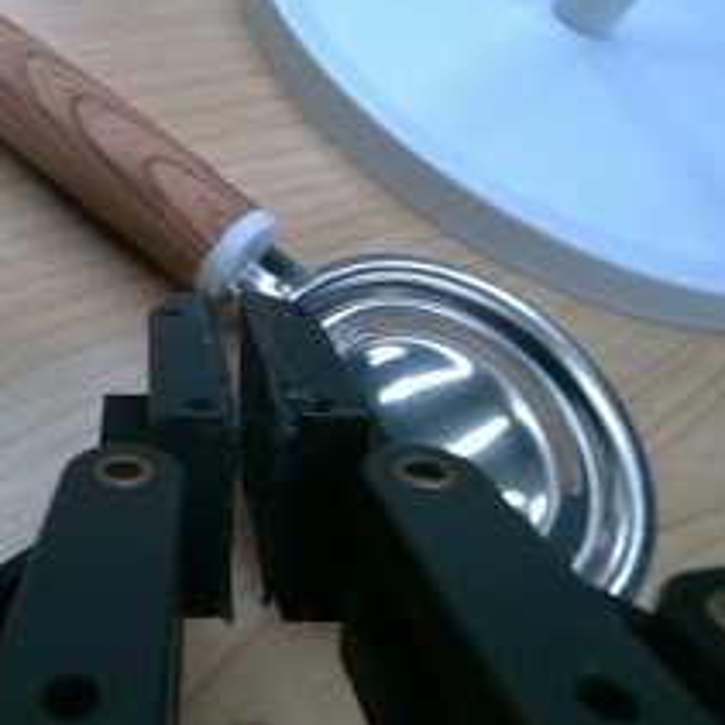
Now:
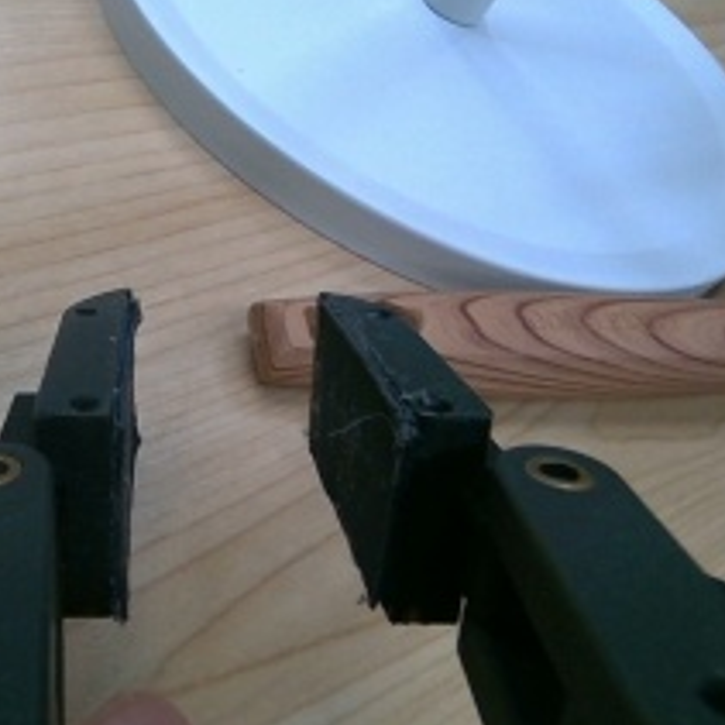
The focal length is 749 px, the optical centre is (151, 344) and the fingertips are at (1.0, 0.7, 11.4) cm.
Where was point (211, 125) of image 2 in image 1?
[365, 142]
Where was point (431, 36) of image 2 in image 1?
[563, 46]
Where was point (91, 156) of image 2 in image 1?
[255, 174]
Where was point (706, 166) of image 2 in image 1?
out of view
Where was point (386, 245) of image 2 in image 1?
[534, 256]
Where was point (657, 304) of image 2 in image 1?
out of view
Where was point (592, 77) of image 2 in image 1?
out of view
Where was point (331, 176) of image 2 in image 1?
[480, 189]
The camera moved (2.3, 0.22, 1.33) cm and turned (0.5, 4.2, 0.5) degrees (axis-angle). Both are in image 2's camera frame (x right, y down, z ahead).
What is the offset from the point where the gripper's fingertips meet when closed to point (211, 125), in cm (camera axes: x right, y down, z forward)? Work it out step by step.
Same point in image 1: (365, 142)
Lens distortion: small
Without the rotation = (365, 142) rotated by (-0.5, -4.2, -0.5) degrees = (305, 151)
Shift in x = 305 − 211 = 94 px
Pixels from centre = 305 − 151 = 154 px
Depth = (focal length × move right − pixels from centre × move ahead) ÷ shift = (749 × 2.3 − 154 × 1.33) ÷ 94 = (1722.7 − 204.82) ÷ 94 = 1517.88 ÷ 94 = 16.1 cm
Right of the camera = (x − centre x) × depth ÷ focal length = (211 − 151) × 16.1 ÷ 749 = 1.3 cm
Down from the camera = (y − centre y) × depth ÷ focal length = (125 − 344) × 16.1 ÷ 749 = -4.7 cm
From the fingertips = (right, down, depth) − fingertips = (1.3, -4.7, 16.1) − (1.0, 0.7, 11.4) = (0.3, -5.4, 4.7) cm
Would closing now pinch that exact spot? no
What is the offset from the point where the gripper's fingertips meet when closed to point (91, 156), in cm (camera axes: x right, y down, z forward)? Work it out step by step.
Same point in image 1: (255, 174)
Lens distortion: small
Without the rotation = (255, 174) rotated by (-0.5, -4.2, -0.5) degrees = (198, 181)
Shift in x = 198 − 91 = 107 px
Pixels from centre = 198 − 151 = 47 px
Depth = (focal length × move right − pixels from centre × move ahead) ÷ shift = (749 × 2.3 − 47 × 1.33) ÷ 107 = (1722.7 − 62.51) ÷ 107 = 1660.19 ÷ 107 = 15.5 cm
Right of the camera = (x − centre x) × depth ÷ focal length = (91 − 151) × 15.5 ÷ 749 = -1.2 cm
Down from the camera = (y − centre y) × depth ÷ focal length = (156 − 344) × 15.5 ÷ 749 = -3.9 cm
From the fingertips = (right, down, depth) − fingertips = (-1.2, -3.9, 15.5) − (1.0, 0.7, 11.4) = (-2.2, -4.6, 4.1) cm
Would closing now pinch that exact spot? no
